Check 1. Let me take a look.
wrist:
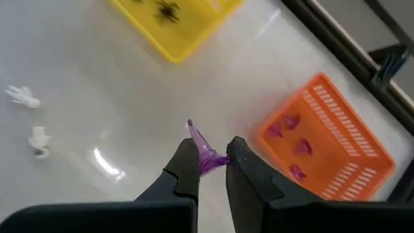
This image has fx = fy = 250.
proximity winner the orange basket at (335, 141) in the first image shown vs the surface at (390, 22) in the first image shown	the orange basket at (335, 141) in the first image shown
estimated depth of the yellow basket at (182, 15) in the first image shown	0.30m
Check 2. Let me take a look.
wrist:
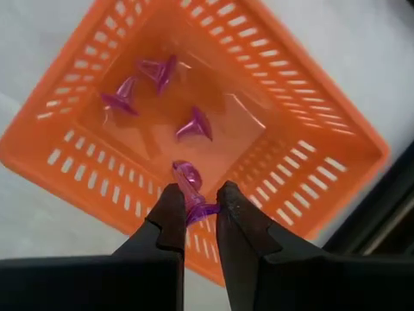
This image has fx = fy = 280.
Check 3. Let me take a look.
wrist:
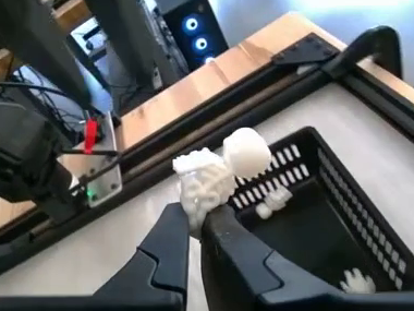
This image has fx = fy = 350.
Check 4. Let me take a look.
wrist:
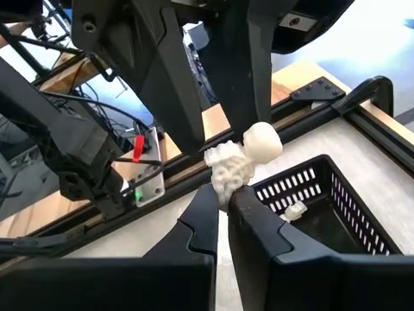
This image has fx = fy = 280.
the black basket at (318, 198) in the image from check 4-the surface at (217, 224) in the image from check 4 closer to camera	the surface at (217, 224) in the image from check 4
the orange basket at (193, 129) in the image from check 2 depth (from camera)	0.18m
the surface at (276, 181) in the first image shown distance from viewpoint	0.07m
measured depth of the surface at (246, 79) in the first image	0.33m
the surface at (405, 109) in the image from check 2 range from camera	0.22m
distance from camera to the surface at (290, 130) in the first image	0.33m
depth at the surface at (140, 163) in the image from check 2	0.18m
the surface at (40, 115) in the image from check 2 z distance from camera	0.11m
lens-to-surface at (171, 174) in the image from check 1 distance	0.07m
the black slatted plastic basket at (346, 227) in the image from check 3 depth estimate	0.30m
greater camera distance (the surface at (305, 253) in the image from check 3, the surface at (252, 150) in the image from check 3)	the surface at (305, 253) in the image from check 3
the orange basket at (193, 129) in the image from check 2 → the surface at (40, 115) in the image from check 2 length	0.09m
